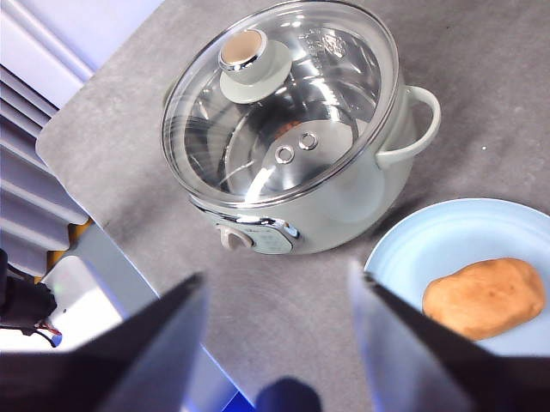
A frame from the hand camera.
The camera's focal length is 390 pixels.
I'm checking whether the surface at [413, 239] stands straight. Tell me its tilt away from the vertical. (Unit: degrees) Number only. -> 63
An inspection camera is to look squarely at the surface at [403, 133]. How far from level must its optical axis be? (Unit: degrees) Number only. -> 8
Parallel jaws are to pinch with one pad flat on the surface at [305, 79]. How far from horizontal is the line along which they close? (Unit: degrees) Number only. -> 21
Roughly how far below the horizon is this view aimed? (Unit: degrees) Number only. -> 55
